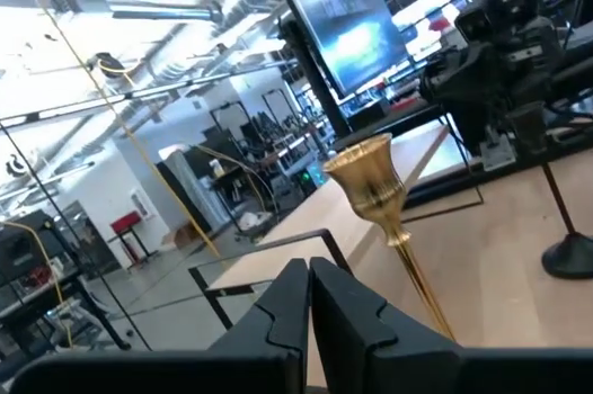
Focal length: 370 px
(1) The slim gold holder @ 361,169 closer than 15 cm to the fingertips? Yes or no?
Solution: Yes
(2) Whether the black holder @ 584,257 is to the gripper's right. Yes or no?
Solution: Yes
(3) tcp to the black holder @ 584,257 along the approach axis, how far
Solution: Roughly 22.0 cm
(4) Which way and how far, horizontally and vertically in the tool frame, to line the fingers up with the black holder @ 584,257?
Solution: Right: 29.7 cm, down: 11.2 cm
